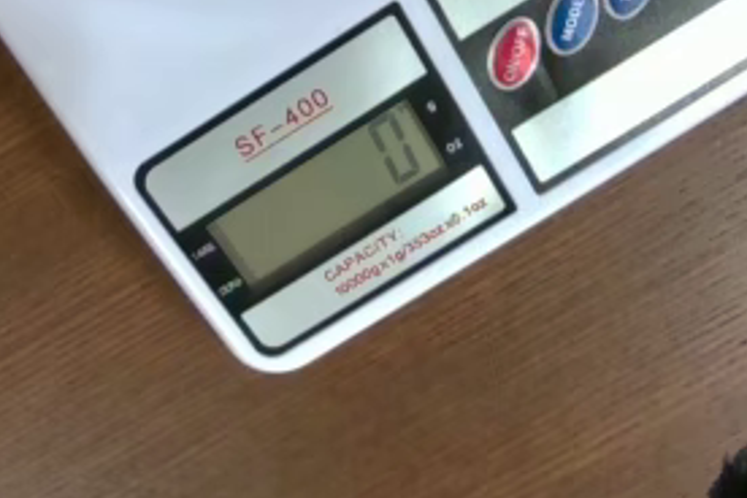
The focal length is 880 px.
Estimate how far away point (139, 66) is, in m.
0.185
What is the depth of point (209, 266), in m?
0.198
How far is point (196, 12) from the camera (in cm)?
18.3
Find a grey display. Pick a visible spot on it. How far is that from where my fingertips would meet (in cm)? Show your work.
Where the fingertips would meet: pixel (305, 491), depth ≈ 9.5 cm
Grey display: pixel (382, 161), depth ≈ 19.5 cm
Ahead = object depth - fingertip depth = 19.5 - 9.5 = 10.0 cm
Right of the fingertips ≈ 1.6 cm
Down from the fingertips ≈ -3.8 cm
Distance = √(ahead² + right² + down²) = √(10.0² + 1.6² + (-3.8)²) = 10.8 cm
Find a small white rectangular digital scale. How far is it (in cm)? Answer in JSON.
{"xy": [342, 101], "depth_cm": 19.1}
